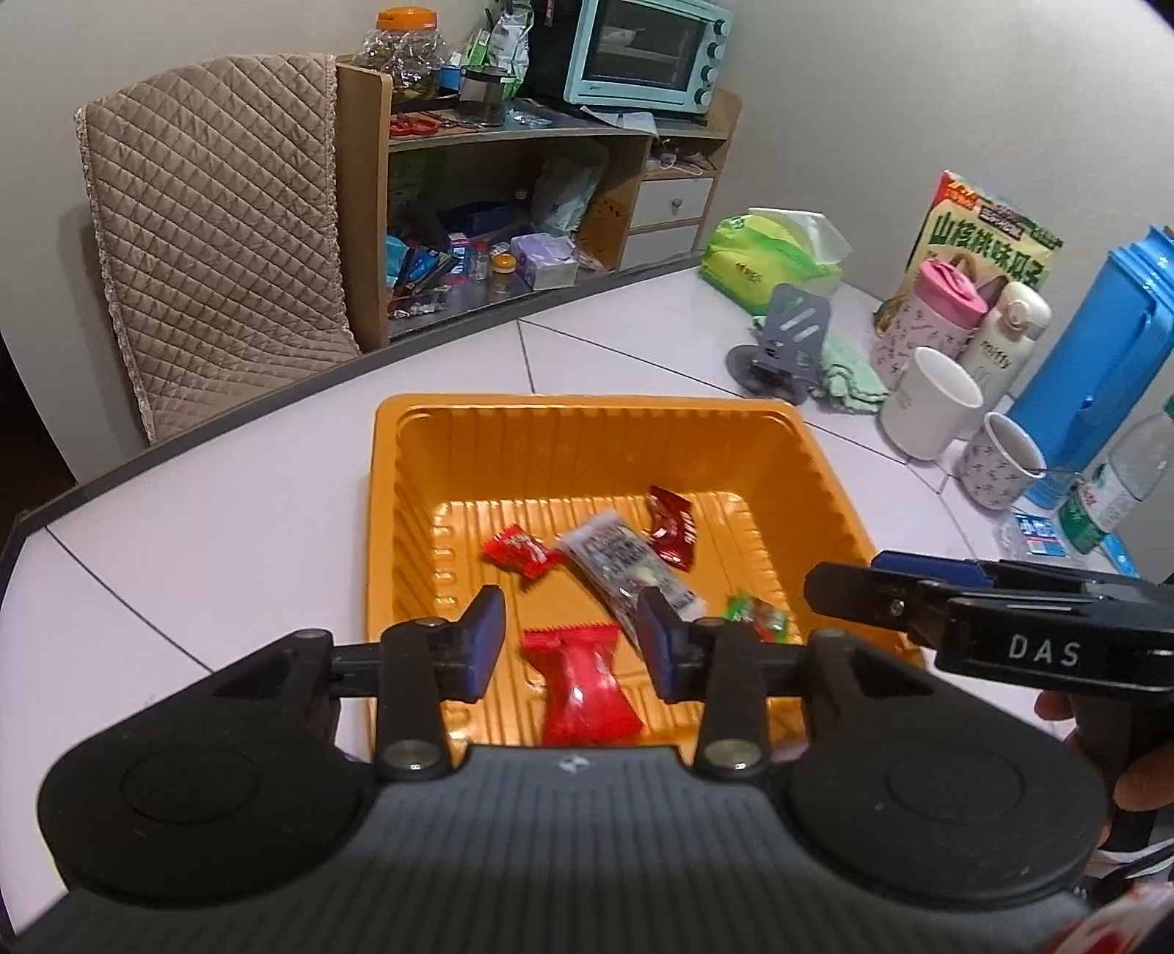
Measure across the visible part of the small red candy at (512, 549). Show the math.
Actual size ≈ 3.9 cm
Opposite edges: (492, 537), (550, 572)
Size in pixels = √((550 − 492)² + (572 − 537)²) = 68 px
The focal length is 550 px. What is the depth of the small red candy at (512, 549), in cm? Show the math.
Depth = focal length × actual size / size in pixels = 550 × 3.9 / 68 = 31.5 cm
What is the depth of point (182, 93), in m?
0.50
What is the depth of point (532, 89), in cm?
93.8
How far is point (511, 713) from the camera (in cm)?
25.4
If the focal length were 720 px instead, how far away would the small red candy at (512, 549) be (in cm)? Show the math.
Depth = focal length × actual size / size in pixels = 720 × 3.9 / 68 = 41.3 cm
